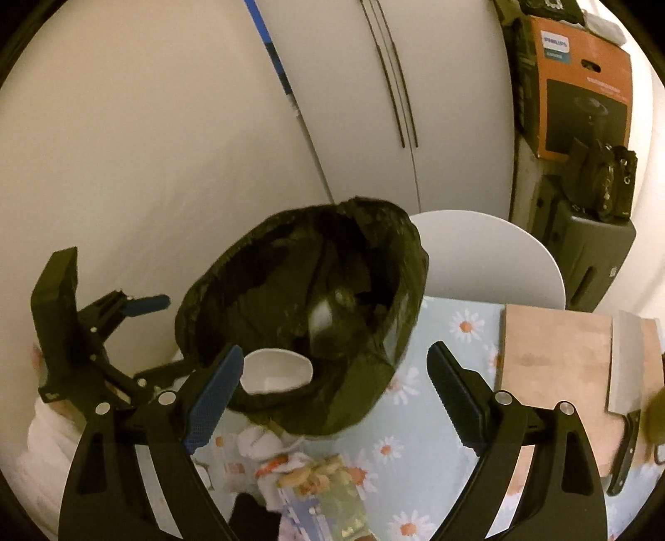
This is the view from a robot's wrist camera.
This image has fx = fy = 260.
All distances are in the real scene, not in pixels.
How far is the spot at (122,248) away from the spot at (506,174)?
140.1 centimeters
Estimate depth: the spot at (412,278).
19.6 centimeters
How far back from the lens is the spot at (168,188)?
46.5 centimeters
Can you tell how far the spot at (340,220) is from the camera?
28.6 centimeters
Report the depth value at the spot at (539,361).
23.7 centimeters
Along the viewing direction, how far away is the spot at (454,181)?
107.0 centimeters
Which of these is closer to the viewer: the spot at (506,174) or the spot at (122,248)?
the spot at (122,248)
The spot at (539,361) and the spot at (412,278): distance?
23.7 centimeters
